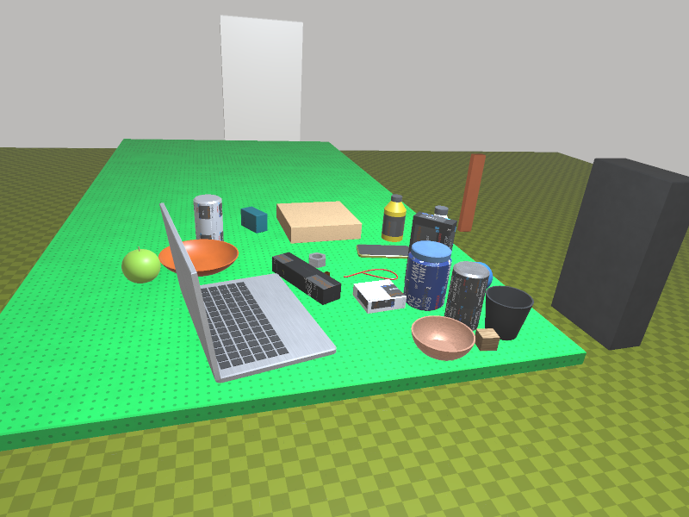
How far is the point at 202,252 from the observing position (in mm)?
1085

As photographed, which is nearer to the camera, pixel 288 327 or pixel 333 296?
pixel 288 327

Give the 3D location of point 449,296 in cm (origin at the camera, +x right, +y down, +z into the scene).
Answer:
(19.7, 7.2, 86.5)

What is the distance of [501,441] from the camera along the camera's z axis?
1.52 meters

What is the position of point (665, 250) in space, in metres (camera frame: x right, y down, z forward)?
(1.304, -0.033, 1.867)

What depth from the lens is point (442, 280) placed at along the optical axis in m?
0.90

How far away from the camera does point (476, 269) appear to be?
840 mm

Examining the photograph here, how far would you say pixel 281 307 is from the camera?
88.4cm

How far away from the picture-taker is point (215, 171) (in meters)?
1.79

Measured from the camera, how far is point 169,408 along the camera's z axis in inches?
25.27

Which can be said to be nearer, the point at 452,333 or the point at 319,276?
the point at 452,333

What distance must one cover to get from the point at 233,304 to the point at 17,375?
1.140 ft

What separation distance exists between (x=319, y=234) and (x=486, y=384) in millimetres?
1001

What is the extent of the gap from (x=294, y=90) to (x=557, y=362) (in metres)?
2.10

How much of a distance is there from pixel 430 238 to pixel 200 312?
0.52 metres

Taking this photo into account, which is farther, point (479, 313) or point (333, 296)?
point (333, 296)

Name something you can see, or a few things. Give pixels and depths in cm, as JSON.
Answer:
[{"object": "nut", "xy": [317, 259], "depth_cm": 106.9}, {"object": "box", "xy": [307, 277], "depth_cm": 94.7}, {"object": "jar", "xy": [427, 275], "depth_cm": 89.2}, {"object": "cup", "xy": [505, 315], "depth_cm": 82.3}]

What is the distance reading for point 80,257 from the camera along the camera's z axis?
1.04 metres
